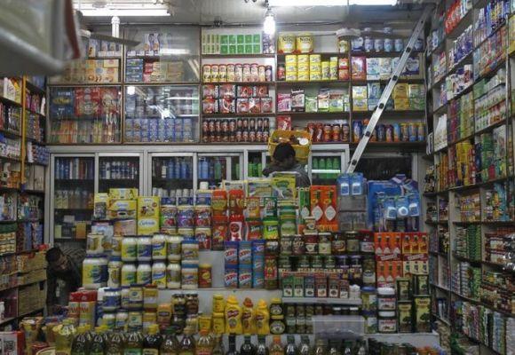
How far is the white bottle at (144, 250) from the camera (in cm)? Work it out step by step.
Edges: (144, 236), (144, 261)
Actual size ≈ 16.2 cm
Apparent size = 261 − 236 = 25 px
Focal length ≈ 590 px
Distance = focal length × actual size / apparent size = 590 × 16.2 / 25 = 382.3 cm
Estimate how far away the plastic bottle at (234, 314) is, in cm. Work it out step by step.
Edges: (233, 295), (233, 333)
Actual size ≈ 23.1 cm
Apparent size = 333 − 295 = 38 px
Distance = focal length × actual size / apparent size = 590 × 23.1 / 38 = 358.7 cm
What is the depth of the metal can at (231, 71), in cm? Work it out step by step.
Edges: (230, 63), (230, 81)
Actual size ≈ 24.7 cm
Apparent size = 81 − 63 = 18 px
Distance = focal length × actual size / apparent size = 590 × 24.7 / 18 = 809.6 cm
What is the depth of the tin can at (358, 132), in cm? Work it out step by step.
Edges: (356, 120), (357, 142)
Actual size ≈ 30.1 cm
Apparent size = √((357 − 356)² + (142 − 120)²) = 22 px
Distance = focal length × actual size / apparent size = 590 × 30.1 / 22 = 807.2 cm
